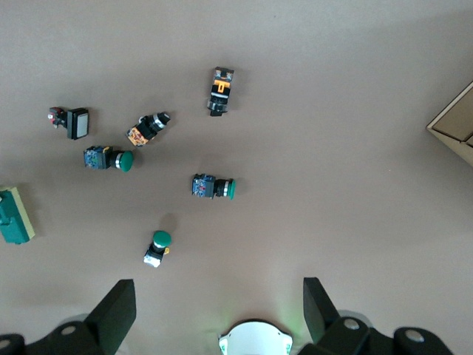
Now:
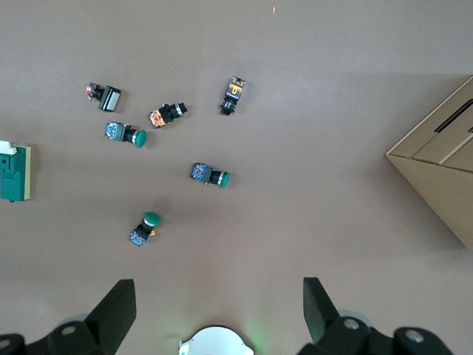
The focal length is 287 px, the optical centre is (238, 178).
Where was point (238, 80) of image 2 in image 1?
[223, 72]
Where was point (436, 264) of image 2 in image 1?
out of view
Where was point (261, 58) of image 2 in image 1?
[249, 33]
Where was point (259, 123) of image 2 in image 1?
[260, 117]
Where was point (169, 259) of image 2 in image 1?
[190, 270]
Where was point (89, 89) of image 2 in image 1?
[51, 117]
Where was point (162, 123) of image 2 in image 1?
[145, 141]
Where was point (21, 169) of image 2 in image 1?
[14, 213]
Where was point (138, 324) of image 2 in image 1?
[176, 325]
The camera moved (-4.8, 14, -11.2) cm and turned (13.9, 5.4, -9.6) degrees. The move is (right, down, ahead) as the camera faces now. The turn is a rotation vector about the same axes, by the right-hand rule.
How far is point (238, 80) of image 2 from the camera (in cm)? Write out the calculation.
Match in image 1: (223, 72)
Lens distortion: small
Without the rotation = (223, 72) rotated by (-13.9, -5.4, 9.6) degrees = (209, 142)
Disparity in y = 142 - 80 = 62 px
Pixels from centre = 142 - 178 = -36 px
Depth = (focal length · move down - pixels from centre · move ahead) / disparity = (287 · 14 - (-36) · (-11.2)) / 62 = (4018 - 403.2) / 62 = 3614.8 / 62 = 58.3 cm
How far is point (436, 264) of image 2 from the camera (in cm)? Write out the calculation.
Match in image 1: out of view, so can't triangulate
Estimated depth ≈ 68.9 cm
